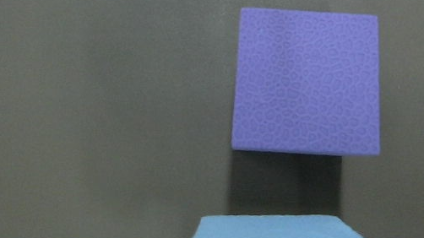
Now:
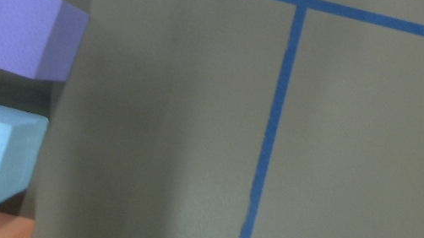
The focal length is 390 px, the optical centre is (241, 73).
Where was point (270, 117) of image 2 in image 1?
out of view
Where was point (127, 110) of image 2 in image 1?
out of view
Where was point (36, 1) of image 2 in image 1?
[342, 26]
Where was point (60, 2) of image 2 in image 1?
[378, 18]
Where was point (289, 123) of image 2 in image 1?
out of view
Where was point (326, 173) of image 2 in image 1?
out of view
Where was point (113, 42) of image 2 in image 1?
[389, 79]
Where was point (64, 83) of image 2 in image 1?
[340, 159]
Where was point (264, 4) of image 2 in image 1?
out of view
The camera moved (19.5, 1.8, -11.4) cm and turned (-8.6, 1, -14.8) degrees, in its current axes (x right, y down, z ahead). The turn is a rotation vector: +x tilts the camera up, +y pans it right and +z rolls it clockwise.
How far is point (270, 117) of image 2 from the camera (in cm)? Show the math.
Same point in image 1: out of view, so can't triangulate
Estimated depth ~ 34.8 cm
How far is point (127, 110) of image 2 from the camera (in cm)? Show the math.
Same point in image 1: out of view, so can't triangulate
Estimated depth ~ 34.0 cm
